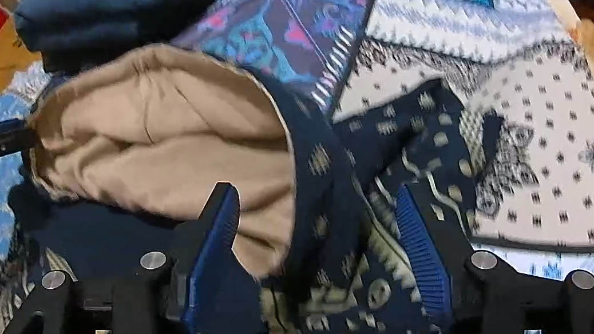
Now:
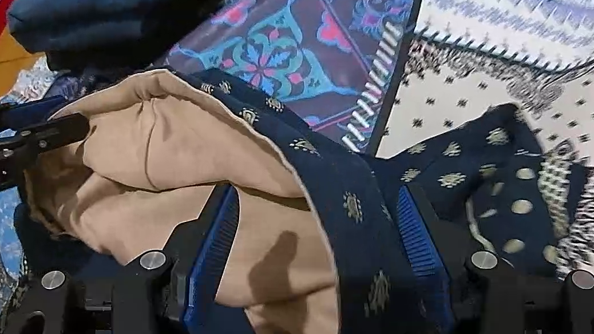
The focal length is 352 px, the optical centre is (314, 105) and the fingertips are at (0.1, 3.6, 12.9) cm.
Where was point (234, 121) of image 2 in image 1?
[229, 77]
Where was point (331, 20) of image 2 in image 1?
[296, 25]
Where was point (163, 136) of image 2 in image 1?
[159, 99]
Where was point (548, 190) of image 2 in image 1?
[467, 135]
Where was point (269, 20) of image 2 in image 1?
[245, 25]
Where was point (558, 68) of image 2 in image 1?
[491, 60]
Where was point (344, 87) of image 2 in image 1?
[306, 75]
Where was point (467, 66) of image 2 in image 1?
[409, 60]
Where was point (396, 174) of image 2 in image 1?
[347, 129]
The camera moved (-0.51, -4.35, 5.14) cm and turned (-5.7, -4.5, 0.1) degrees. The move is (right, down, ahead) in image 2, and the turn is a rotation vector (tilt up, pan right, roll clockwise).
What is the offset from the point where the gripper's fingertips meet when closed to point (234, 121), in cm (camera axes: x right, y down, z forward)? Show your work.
Same point in image 1: (229, 77)
Lens distortion: small
Corrected for the turn = (229, 77) rotated by (5.7, 4.5, -0.1) degrees = (257, 42)
Shift in y = 42 - 121 = -79 px
Pixels from centre = 42 - 105 = -63 px
Depth = (focal length · move down - pixels from centre · move ahead) / shift = (352 · (-4.35) - (-63) · 5.14) / (-79) = (-1531.2 - (-323.82)) / (-79) = -1207.38 / (-79) = 15.3 cm
Right of the camera = (x - centre x) · depth / focal length = (234 - 314) · 15.3 / 352 = -3.5 cm
Down from the camera = (y - centre y) · depth / focal length = (121 - 105) · 15.3 / 352 = 0.7 cm
Offset = (right, down, depth) - fingertips = (-3.5, 0.7, 15.3) - (0.1, 3.6, 12.9) = (-3.6, -2.9, 2.4) cm
Is that point where the fingertips would close? no
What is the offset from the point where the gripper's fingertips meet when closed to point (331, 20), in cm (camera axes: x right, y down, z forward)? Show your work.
Same point in image 1: (296, 25)
Lens distortion: small
Corrected for the turn = (296, 25) rotated by (5.7, 4.5, -0.1) degrees = (323, -13)
Shift in y = -13 - 20 = -33 px
Pixels from centre = -13 - 105 = -118 px
Depth = (focal length · move down - pixels from centre · move ahead) / shift = (352 · (-4.35) - (-118) · 5.14) / (-33) = (-1531.2 - (-606.52)) / (-33) = -924.68 / (-33) = 28.0 cm
Right of the camera = (x - centre x) · depth / focal length = (331 - 314) · 28.0 / 352 = 1.4 cm
Down from the camera = (y - centre y) · depth / focal length = (20 - 105) · 28.0 / 352 = -6.8 cm
Offset = (right, down, depth) - fingertips = (1.4, -6.8, 28.0) - (0.1, 3.6, 12.9) = (1.3, -10.4, 15.1) cm
Is that point where the fingertips would close? no
